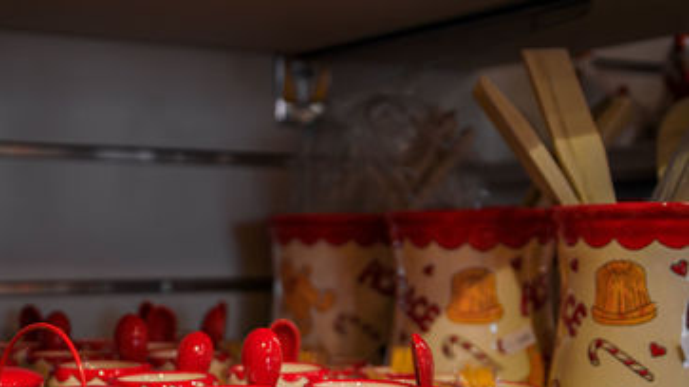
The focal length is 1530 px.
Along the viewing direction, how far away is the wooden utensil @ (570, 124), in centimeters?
97.8

